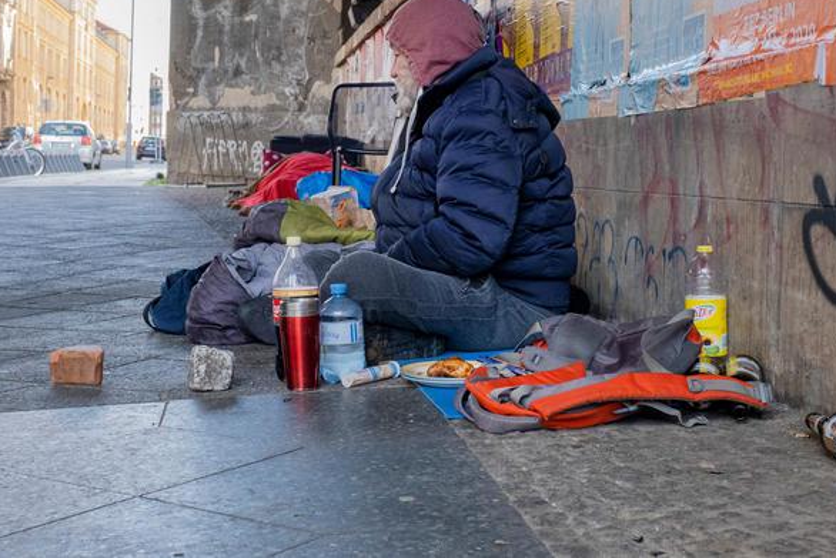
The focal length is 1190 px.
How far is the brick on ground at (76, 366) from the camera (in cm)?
390.2
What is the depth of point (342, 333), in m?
3.891
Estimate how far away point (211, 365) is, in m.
3.793
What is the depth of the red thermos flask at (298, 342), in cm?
377.3
